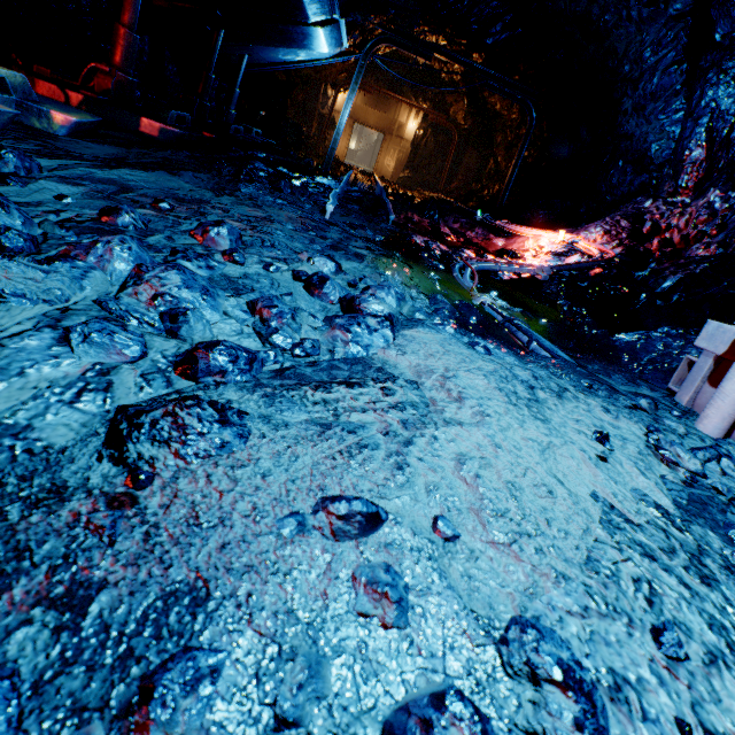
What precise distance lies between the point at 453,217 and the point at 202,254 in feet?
23.4

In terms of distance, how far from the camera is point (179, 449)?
743mm

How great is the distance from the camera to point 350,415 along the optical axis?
107cm

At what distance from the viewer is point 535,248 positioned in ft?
19.2

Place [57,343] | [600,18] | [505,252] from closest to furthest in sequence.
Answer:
1. [57,343]
2. [505,252]
3. [600,18]

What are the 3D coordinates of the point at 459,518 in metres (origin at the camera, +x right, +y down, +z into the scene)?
(0.21, 0.33, 0.81)

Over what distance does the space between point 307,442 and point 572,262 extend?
494cm

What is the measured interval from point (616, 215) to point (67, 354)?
26.9ft

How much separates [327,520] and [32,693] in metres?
0.41

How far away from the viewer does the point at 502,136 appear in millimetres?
13906

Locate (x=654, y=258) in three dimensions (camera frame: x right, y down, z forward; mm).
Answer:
(4026, -1525, 5164)

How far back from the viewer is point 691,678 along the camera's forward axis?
25.6 inches

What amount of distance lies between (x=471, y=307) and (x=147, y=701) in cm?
278

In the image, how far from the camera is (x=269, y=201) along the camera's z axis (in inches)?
136

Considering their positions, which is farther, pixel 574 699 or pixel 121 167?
pixel 121 167

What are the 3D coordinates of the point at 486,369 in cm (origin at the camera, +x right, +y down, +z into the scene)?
(53, 1, 163)

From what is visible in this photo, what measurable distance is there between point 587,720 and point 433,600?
0.25 metres

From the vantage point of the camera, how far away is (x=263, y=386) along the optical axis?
1.09 metres

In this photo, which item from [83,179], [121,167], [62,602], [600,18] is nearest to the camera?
[62,602]

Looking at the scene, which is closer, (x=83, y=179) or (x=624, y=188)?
(x=83, y=179)

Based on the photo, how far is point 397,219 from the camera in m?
6.37

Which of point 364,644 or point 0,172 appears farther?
point 0,172

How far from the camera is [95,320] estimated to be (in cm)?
97
